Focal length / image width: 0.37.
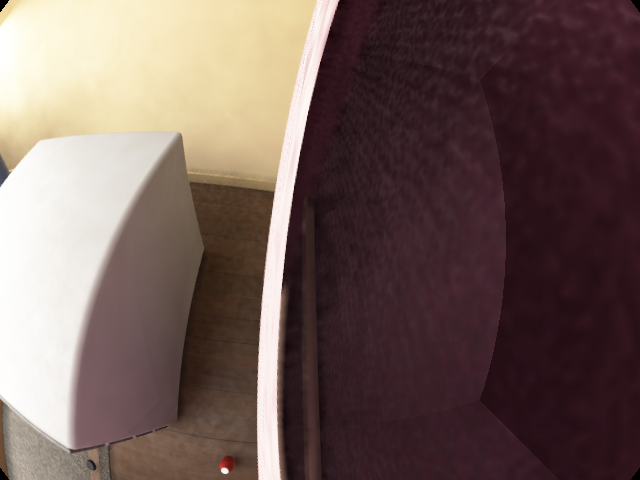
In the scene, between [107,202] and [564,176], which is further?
[107,202]

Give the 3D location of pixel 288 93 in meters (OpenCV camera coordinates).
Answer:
(-0.195, -0.907, 1.263)

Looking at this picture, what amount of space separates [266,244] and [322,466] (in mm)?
1420

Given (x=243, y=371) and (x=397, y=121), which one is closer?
(x=397, y=121)

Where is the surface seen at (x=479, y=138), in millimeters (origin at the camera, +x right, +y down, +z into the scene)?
(89, -57, 103)

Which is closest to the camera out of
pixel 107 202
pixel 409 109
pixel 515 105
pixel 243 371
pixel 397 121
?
pixel 515 105

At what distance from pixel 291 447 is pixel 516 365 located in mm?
736

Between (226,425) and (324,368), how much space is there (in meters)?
1.04

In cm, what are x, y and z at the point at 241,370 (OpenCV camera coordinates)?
(-41.7, 69.3, 107.8)

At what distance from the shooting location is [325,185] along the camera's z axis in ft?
1.58

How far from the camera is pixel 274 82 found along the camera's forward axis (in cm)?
119.5

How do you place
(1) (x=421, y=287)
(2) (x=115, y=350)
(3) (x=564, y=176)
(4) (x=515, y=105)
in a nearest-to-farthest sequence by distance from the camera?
1. (3) (x=564, y=176)
2. (4) (x=515, y=105)
3. (1) (x=421, y=287)
4. (2) (x=115, y=350)

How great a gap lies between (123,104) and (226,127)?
2.861ft

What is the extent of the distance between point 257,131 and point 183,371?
5.104ft

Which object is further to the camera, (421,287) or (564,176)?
(421,287)

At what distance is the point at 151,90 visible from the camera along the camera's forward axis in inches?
42.45

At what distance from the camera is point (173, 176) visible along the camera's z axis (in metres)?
0.79

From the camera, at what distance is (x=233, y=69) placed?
109.2cm

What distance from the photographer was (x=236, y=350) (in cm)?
113.5

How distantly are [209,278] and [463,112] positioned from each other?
147.6 centimetres

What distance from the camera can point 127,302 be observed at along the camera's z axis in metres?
0.52

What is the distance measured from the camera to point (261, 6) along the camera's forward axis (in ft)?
2.60

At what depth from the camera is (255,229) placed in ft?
5.36
